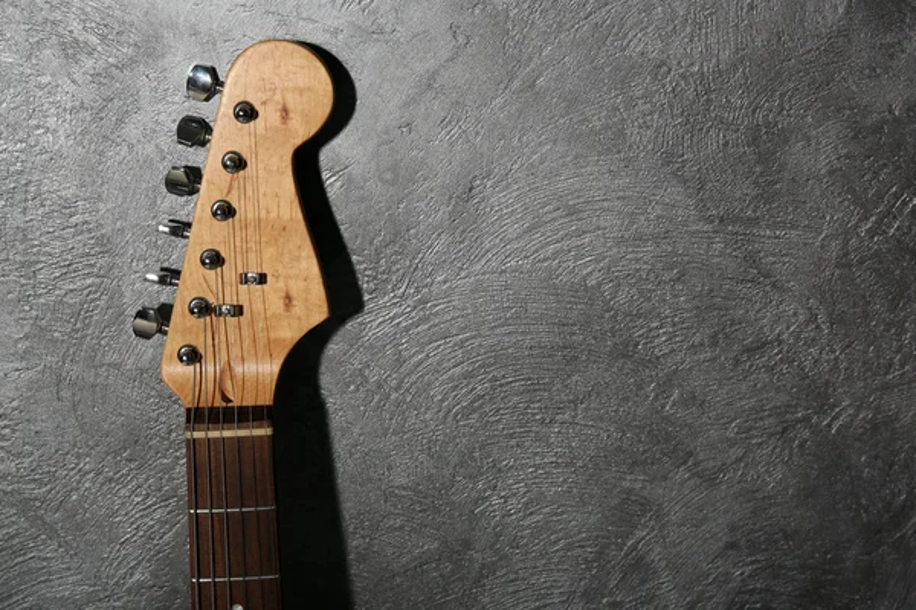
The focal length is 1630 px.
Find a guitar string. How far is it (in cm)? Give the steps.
Location: (260, 337)
Opposite edges: (255, 122), (264, 603)
Apparent span = sqrt((264 - 255)^2 + (603 - 122)^2) = 481 px
Real span ≈ 23.6 cm
Depth = focal length * real span / apparent span = 1630 * 23.6 / 481 = 80.0 cm
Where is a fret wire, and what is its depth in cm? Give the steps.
Location: (238, 578)
Opposite edges: (193, 580), (278, 577)
Apparent span = sqrt((278 - 193)^2 + (580 - 577)^2) = 85 px
Real span ≈ 4.3 cm
Depth = focal length * real span / apparent span = 1630 * 4.3 / 85 = 82.5 cm
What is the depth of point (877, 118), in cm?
86.4
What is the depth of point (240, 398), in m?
0.817
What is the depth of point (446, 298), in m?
0.866
